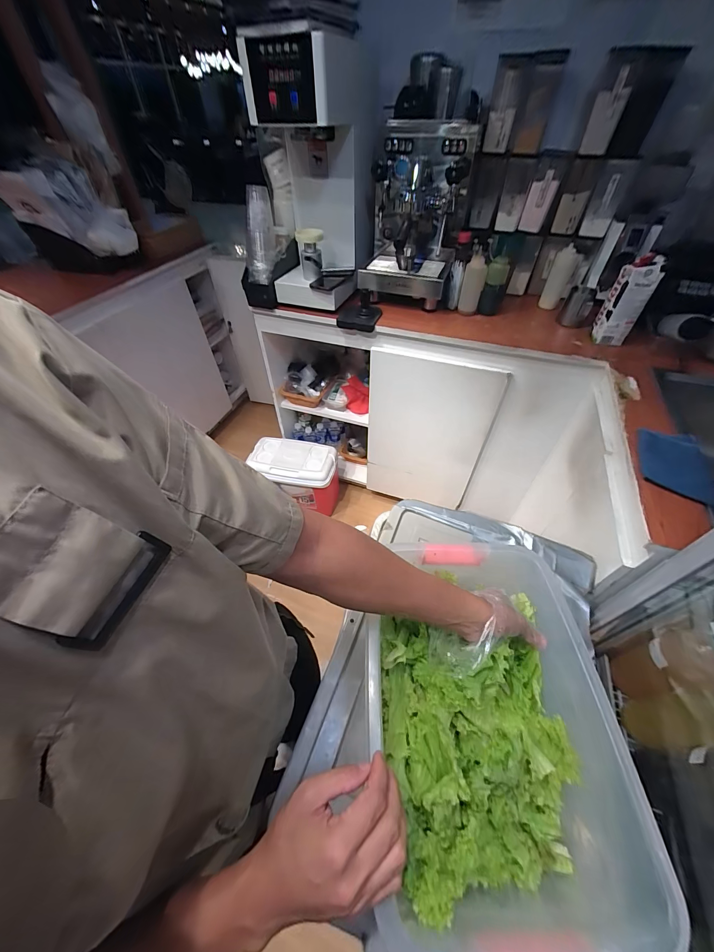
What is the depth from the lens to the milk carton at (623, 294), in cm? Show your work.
Opposite edges: (653, 254), (600, 345)
Actual span parallel to the image plane ≈ 27.8 cm
Span in the image = √((653 − 600)² + (345 − 254)²) = 105 px
Focal length ≈ 330 px
Distance from the camera = focal length × actual span / span in the image = 330 × 27.8 / 105 = 87.4 cm
